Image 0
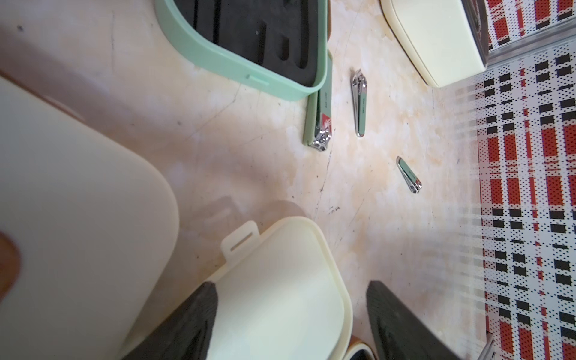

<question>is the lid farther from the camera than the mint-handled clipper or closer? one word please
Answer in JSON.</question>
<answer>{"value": "closer"}</answer>
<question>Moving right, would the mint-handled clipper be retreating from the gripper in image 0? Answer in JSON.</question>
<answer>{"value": true}</answer>
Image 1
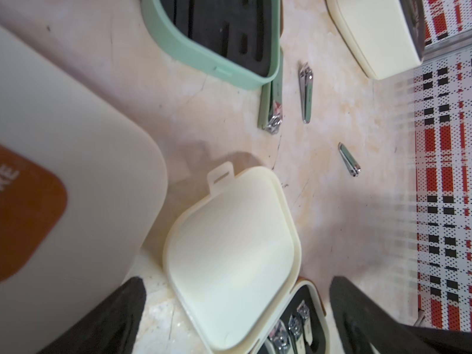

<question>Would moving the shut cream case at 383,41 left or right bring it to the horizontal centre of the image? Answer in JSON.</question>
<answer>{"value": "left"}</answer>
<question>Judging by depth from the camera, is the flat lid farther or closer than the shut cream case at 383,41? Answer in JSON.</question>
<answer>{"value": "closer"}</answer>
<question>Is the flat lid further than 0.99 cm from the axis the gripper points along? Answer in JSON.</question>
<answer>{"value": true}</answer>
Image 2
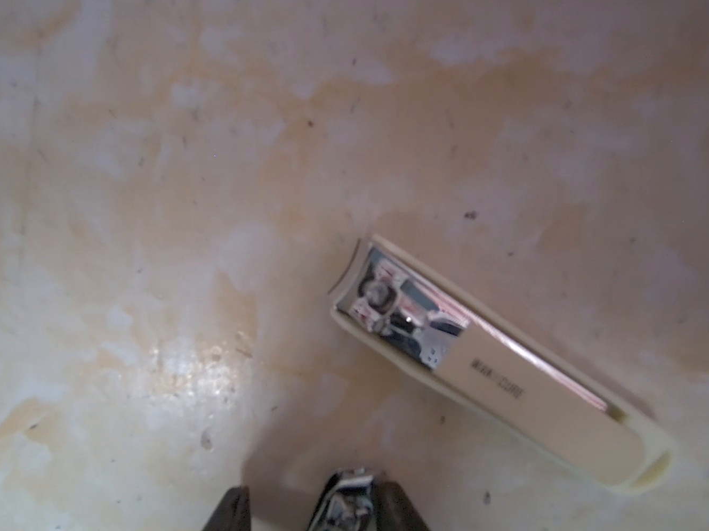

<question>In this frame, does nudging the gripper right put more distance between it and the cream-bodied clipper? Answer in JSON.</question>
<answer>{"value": false}</answer>
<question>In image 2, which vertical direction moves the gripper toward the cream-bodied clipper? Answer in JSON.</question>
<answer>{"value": "up"}</answer>
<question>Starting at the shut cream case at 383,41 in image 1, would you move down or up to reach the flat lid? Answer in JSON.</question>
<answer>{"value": "down"}</answer>
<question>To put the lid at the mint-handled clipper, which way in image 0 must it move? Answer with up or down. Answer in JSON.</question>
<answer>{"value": "up"}</answer>
